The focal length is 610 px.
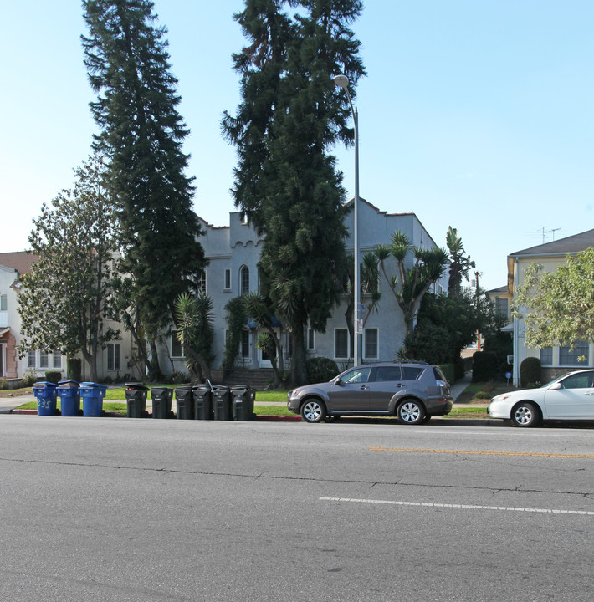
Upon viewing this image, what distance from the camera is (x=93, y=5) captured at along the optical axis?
28719mm

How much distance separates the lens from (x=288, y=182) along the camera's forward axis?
2430cm

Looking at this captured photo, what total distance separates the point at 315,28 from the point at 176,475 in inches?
879

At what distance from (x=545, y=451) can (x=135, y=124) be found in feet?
80.0

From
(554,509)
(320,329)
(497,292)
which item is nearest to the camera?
(554,509)

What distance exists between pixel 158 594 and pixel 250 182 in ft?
78.6

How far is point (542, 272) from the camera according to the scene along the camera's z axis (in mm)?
22391

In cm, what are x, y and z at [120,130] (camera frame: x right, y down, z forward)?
(-806, -783, 2777)

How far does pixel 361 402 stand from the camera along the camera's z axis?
597 inches

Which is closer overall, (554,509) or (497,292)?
(554,509)

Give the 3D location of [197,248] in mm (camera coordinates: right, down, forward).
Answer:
(-4788, -2504, 29047)

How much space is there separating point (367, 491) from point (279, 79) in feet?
76.0

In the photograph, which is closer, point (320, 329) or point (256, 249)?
point (320, 329)

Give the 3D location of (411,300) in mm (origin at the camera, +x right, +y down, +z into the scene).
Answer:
(4954, -18, 26312)

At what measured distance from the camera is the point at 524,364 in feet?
76.4

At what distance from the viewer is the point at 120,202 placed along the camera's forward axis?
2836 cm

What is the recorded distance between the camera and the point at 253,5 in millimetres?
27672

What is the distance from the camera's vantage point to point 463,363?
3161cm

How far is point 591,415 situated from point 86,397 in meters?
13.9

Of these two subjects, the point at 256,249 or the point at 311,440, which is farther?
the point at 256,249

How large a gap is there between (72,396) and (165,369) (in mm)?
13142

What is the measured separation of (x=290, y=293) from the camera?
2433cm

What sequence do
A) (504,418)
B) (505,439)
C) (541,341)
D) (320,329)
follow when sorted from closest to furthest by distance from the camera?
(505,439) → (504,418) → (541,341) → (320,329)
